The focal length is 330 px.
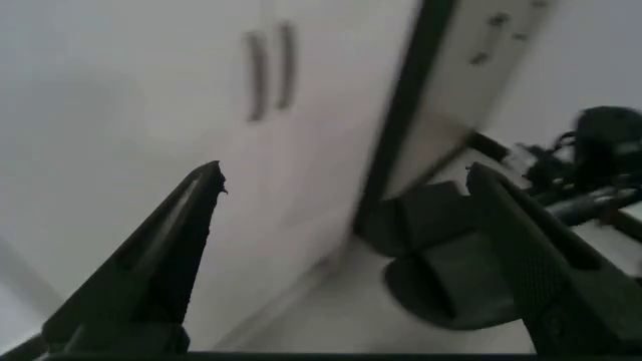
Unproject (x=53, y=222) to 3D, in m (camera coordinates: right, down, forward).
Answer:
(-0.172, 0.024, 0.209)

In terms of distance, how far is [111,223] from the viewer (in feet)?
0.75

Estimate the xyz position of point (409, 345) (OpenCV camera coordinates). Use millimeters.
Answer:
(216, 383, 774)

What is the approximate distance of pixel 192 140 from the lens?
265 millimetres

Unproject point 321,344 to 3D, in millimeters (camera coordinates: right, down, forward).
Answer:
(6, 369, 752)

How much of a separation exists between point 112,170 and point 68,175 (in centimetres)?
2.7

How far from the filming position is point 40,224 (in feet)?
0.68

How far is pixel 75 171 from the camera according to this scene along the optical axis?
0.718 feet

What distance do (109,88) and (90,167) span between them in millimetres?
57

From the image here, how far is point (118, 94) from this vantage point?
0.23 metres

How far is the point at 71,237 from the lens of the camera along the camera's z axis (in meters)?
0.21

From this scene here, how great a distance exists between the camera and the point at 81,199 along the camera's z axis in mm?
218

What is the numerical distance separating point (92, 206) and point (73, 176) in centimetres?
2.3

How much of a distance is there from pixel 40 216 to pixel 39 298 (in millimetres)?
53

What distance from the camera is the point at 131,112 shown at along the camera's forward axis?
23.6 cm

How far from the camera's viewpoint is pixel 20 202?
0.21 metres
